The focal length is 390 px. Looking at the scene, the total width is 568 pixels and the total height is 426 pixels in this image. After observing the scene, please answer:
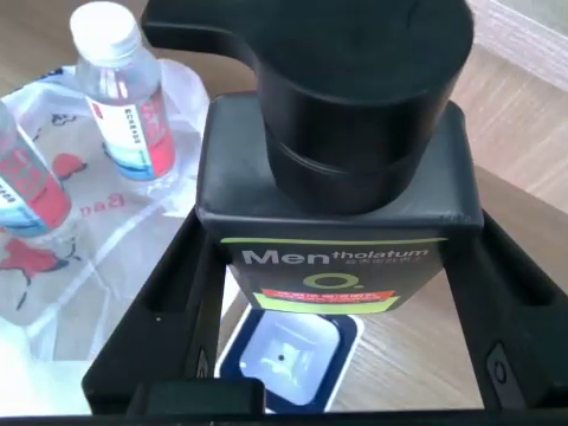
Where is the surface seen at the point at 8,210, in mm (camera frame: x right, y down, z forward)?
(-197, -2, 278)

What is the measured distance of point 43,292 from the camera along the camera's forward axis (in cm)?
33.0

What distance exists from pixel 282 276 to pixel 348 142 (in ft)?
0.212

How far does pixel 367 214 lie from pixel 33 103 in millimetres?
333

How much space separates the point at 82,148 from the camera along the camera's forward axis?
1.243 ft

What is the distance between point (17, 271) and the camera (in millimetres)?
336

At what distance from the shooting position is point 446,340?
0.347 m

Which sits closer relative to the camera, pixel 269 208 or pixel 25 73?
pixel 269 208

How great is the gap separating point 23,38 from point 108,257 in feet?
0.946

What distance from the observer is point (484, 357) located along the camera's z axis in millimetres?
86

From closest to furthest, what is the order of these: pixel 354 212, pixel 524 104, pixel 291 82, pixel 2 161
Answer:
pixel 291 82, pixel 354 212, pixel 2 161, pixel 524 104

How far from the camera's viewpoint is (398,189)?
0.079m

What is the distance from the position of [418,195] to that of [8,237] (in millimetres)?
377

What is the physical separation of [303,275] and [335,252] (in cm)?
1.9

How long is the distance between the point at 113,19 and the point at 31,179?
13.3 centimetres

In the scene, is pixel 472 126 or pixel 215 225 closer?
pixel 215 225

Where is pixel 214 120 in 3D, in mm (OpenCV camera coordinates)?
(-17, -23, 94)

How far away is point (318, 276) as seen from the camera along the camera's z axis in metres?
0.113

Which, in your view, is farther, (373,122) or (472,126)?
(472,126)

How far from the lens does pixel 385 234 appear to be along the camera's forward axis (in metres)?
0.088

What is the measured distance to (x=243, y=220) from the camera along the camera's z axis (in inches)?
3.36

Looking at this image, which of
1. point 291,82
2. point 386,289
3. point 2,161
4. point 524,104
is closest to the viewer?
point 291,82

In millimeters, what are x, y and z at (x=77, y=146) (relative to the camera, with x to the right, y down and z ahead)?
(-202, -65, 378)
